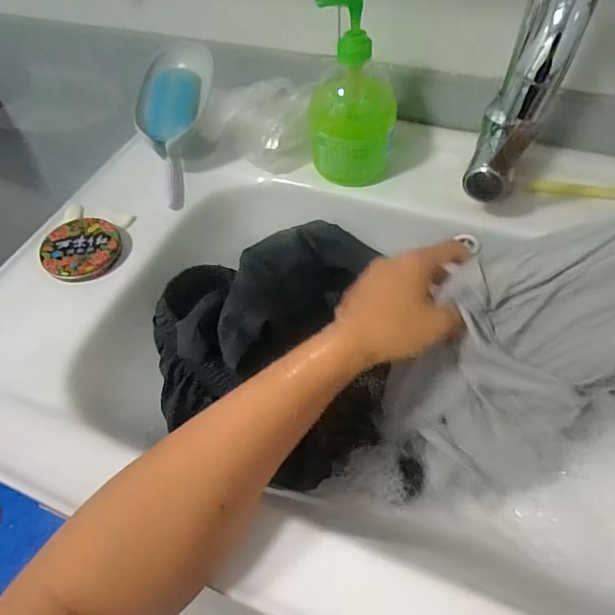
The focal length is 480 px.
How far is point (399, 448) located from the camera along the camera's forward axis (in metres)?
0.423

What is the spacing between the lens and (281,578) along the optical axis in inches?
11.18

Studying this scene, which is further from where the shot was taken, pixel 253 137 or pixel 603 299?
pixel 253 137

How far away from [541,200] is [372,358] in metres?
0.280

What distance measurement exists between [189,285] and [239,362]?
95mm

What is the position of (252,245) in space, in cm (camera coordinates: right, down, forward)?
(-5.8, -6.5, 50.1)

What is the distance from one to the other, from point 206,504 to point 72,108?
83.2cm

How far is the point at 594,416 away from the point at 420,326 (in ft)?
0.706

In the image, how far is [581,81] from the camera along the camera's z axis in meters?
0.439

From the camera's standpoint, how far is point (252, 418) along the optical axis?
0.935 ft

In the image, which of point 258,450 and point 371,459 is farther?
point 371,459

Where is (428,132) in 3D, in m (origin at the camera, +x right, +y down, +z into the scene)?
(0.131, -0.189, 0.516)

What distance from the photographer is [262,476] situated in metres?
0.290

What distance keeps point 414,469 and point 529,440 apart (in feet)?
0.328

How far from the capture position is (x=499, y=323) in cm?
36.0

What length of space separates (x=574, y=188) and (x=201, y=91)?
0.391m

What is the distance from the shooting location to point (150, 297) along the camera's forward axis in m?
0.441

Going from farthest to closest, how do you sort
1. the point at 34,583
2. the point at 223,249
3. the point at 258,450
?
the point at 223,249 > the point at 258,450 > the point at 34,583

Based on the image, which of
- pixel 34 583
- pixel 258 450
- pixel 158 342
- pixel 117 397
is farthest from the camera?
pixel 158 342

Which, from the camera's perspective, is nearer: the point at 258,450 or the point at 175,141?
the point at 258,450

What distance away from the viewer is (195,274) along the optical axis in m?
0.438

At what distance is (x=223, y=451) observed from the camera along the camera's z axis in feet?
0.894

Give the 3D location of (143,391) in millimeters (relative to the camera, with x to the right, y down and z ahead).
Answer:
(-143, 74, 417)
